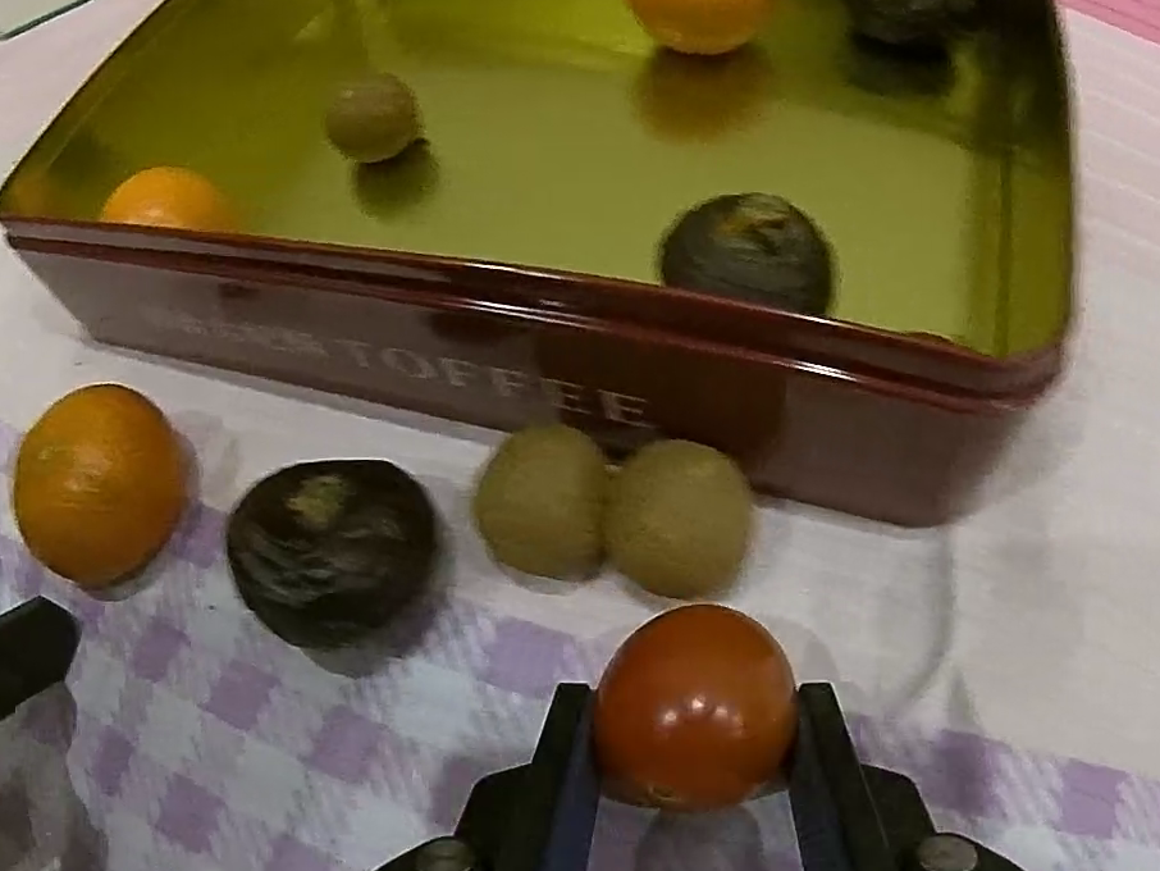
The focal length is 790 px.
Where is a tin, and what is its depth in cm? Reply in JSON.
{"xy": [492, 395], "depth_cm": 13.6}
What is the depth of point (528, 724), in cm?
12.9
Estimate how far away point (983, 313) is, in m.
0.16
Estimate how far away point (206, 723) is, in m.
0.13
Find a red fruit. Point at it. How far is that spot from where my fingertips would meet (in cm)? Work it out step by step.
Where the fingertips would meet: pixel (700, 729), depth ≈ 12.9 cm
Red fruit: pixel (693, 707), depth ≈ 10.3 cm
Ahead = object depth - fingertip depth = 10.3 - 12.9 = -2.6 cm
Right of the fingertips ≈ -0.1 cm
Down from the fingertips ≈ -1.0 cm
Distance = sqrt(ahead^2 + right^2 + down^2) = sqrt((-2.6)^2 + (-0.1)^2 + (-1.0)^2) = 2.8 cm
